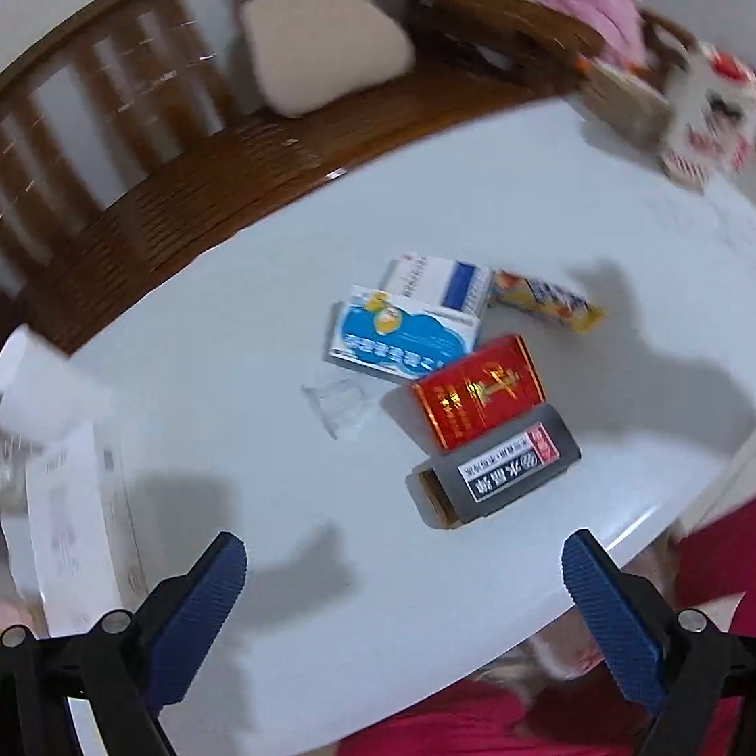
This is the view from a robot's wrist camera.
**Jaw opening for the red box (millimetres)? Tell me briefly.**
Something like 54 millimetres.

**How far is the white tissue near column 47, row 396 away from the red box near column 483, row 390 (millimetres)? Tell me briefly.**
Best guess: 374 millimetres.

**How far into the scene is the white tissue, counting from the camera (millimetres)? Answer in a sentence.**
The camera is 271 millimetres from the white tissue.

